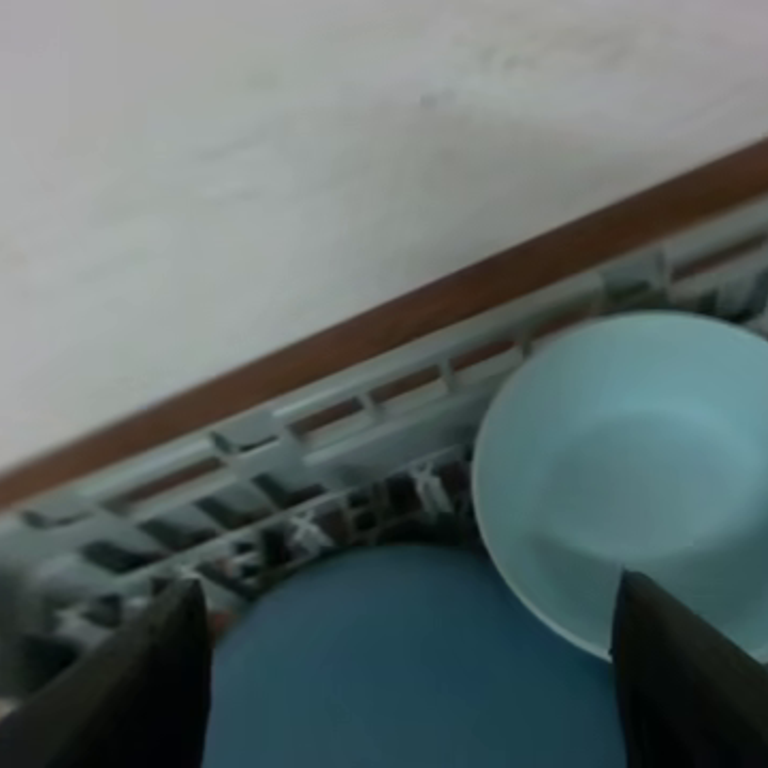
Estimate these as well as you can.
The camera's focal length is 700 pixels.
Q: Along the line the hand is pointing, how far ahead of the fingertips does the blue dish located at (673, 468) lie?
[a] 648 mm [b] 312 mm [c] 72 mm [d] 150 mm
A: [d]
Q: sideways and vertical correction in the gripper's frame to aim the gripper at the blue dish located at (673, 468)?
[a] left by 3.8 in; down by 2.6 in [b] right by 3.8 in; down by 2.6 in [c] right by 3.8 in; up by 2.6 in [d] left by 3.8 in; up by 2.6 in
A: [b]
